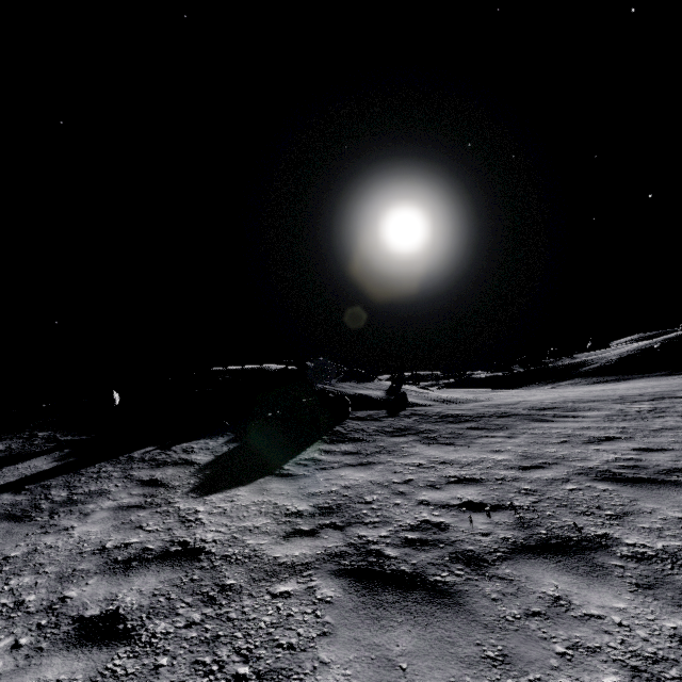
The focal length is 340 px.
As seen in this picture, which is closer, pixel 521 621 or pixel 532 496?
pixel 521 621

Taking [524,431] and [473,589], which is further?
[524,431]

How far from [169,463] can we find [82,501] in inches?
75.5

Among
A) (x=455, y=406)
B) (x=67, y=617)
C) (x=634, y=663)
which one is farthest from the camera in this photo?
(x=455, y=406)

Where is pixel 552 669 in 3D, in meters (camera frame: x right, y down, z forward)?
(1.29, 2.00, 2.08)

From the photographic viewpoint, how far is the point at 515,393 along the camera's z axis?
787 inches

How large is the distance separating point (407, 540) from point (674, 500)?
10.8 ft

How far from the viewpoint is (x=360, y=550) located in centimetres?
368

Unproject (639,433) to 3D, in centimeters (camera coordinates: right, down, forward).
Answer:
(653, 201, 745)

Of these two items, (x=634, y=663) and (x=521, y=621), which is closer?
(x=634, y=663)

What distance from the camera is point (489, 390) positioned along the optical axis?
24375mm

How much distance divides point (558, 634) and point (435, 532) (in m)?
1.65

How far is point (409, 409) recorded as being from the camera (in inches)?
571

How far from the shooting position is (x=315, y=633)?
2.55m

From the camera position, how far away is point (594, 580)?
284 centimetres

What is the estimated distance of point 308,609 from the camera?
282cm

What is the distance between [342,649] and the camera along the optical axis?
2.38 m

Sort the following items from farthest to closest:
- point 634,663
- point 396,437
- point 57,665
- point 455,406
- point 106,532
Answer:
point 455,406
point 396,437
point 106,532
point 57,665
point 634,663

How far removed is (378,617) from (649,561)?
2469 mm

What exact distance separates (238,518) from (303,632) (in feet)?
8.15

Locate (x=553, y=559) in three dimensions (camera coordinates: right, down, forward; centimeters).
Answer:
(198, 204, 317)

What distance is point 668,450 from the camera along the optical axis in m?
6.03

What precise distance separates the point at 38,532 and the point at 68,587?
1.95 metres
